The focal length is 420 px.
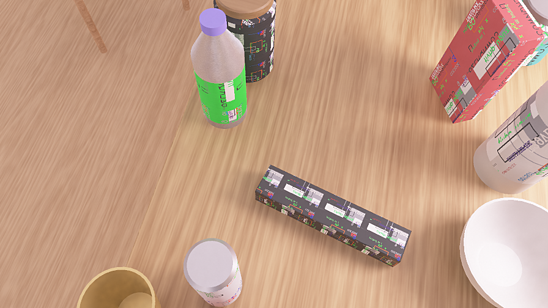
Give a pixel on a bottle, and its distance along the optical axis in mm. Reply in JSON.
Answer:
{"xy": [219, 71], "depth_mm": 505}

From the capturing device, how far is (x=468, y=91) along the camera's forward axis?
23.17 inches

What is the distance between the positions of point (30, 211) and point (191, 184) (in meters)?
1.007

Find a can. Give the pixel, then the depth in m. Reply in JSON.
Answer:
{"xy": [213, 271], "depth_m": 0.404}

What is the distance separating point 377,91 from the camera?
26.20 inches

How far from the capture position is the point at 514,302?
0.514 metres

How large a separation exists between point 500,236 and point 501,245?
1.2cm

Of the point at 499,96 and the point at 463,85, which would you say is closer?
the point at 463,85

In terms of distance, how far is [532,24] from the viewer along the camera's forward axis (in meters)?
0.490

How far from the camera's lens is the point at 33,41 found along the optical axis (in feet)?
5.359

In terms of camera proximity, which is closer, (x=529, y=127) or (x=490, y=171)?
(x=529, y=127)

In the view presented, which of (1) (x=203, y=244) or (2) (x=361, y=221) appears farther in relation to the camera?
(2) (x=361, y=221)

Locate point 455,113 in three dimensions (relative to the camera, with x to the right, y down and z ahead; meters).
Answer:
(0.275, -0.062, 0.629)

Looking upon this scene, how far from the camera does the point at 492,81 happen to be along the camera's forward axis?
1.796 feet

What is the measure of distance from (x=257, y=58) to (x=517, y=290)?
1.530 feet

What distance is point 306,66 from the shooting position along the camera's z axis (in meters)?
0.683

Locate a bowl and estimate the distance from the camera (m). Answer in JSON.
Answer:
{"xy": [507, 253], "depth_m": 0.552}

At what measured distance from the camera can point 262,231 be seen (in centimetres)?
55.9

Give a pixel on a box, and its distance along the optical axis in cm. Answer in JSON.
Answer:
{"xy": [333, 216], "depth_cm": 53.6}

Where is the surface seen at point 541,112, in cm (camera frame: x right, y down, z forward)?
(30.0, -4.7, 46.6)

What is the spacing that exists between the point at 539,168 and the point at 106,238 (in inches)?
46.71
